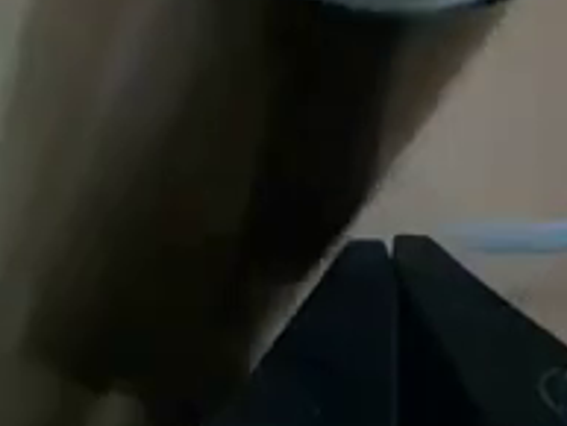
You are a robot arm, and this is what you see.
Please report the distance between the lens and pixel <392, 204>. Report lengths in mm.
It's 194 mm away.
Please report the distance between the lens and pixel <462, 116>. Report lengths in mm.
It's 219 mm away.
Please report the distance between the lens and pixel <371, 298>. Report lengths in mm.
It's 88 mm away.
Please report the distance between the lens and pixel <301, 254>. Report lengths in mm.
It's 92 mm away.
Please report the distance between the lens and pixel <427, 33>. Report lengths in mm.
It's 69 mm away.
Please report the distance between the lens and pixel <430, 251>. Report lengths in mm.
It's 101 mm away.
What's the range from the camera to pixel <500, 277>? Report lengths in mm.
191 mm, roughly.
